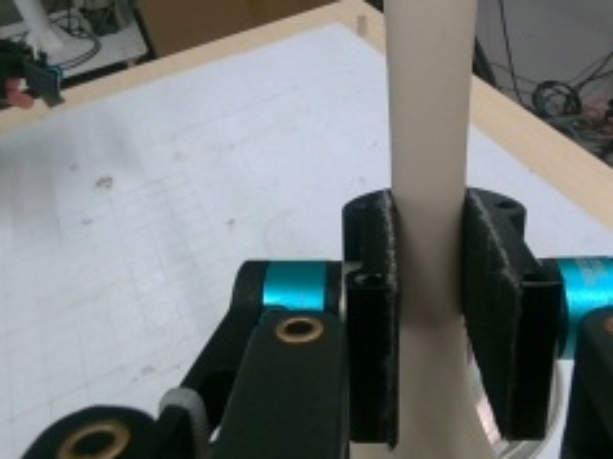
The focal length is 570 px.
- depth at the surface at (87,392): 39.5cm
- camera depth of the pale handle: 9.3cm
